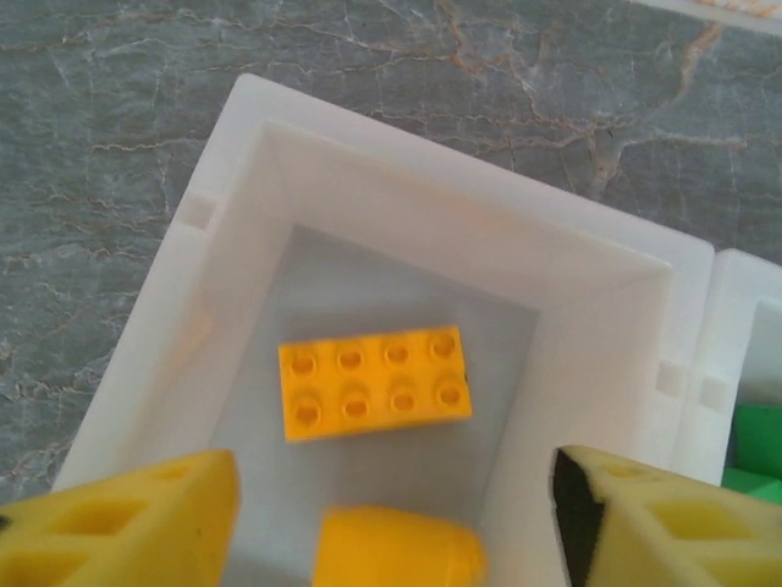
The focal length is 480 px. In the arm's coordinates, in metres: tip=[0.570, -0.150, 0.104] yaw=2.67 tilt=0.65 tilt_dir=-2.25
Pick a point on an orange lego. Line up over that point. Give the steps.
Orange lego: pixel (392, 379)
Where the gripper would land: (359, 433)
Gap right in the picture ≈ 0.009 m
Gap up in the picture ≈ 0.019 m
Picture right, in the arm's axes = (cos(yaw), sin(yaw)) = (cos(2.67), sin(2.67)) = (-0.891, 0.454)
Picture up, in the arm's axes = (-sin(yaw), cos(yaw)) = (-0.454, -0.891)
Move = gap right · picture right + gap up · picture up = 0.009 · (-0.891, 0.454) + 0.019 · (-0.454, -0.891) = (-0.017, -0.013) m
Goal = tip + move = (0.570, -0.150) + (-0.017, -0.013) = (0.553, -0.163) m
Distance to move = √((-0.017)² + (-0.013)²) = 0.021 m
Lined up already (within 0.02 m)? 0.021 ≥ 0.02, so no
